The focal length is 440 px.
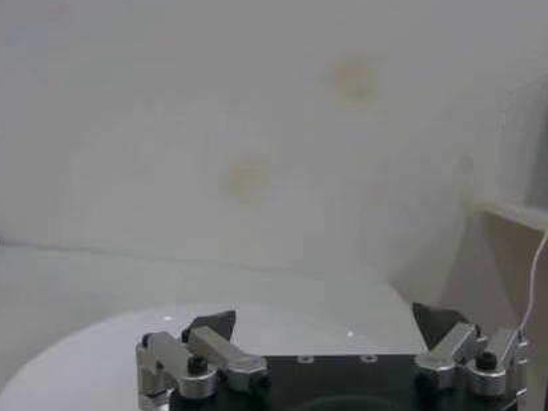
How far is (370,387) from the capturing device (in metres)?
0.145

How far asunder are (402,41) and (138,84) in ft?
1.303

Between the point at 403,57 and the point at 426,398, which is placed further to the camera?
the point at 403,57

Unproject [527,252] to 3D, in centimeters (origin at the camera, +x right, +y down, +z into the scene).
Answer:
(42.1, 7.7, 69.4)

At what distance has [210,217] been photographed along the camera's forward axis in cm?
68.8

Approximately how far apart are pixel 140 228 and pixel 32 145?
0.193m

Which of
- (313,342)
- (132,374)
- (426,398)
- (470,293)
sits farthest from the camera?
(470,293)

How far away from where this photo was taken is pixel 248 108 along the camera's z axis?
664 millimetres

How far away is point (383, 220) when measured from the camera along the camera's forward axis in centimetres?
70.0

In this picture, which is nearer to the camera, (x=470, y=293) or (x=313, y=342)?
(x=313, y=342)

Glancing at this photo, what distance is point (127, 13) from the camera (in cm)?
64.0

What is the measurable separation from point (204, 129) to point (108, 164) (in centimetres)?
15.1

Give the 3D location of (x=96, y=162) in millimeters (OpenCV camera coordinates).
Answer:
(-261, -63, 669)

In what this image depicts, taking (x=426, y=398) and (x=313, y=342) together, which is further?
(x=313, y=342)

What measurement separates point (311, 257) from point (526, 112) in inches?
16.52

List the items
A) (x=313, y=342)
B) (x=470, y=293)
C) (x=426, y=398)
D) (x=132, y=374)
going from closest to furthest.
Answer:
(x=426, y=398) < (x=132, y=374) < (x=313, y=342) < (x=470, y=293)

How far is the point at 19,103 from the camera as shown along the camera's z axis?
26.11 inches

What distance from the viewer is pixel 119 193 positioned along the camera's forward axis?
67.7 cm

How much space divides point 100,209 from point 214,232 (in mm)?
173

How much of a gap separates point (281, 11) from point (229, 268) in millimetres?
391

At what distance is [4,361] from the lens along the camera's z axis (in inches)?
14.98

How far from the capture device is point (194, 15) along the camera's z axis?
641 mm

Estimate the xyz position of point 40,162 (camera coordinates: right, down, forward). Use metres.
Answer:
(-0.340, -0.062, 0.667)
